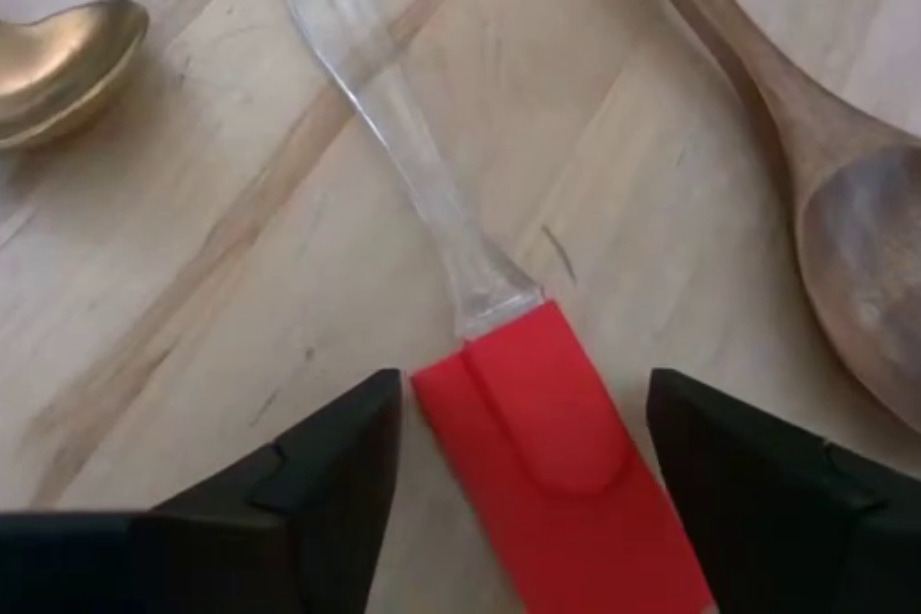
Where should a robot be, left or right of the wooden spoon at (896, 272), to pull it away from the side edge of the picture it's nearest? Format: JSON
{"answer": "left"}
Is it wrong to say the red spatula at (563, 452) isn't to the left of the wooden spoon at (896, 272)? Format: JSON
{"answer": "yes"}
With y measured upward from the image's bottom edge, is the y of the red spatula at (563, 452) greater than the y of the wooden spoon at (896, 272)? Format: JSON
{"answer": "no"}
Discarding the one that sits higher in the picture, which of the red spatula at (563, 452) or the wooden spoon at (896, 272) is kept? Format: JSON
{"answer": "the red spatula"}
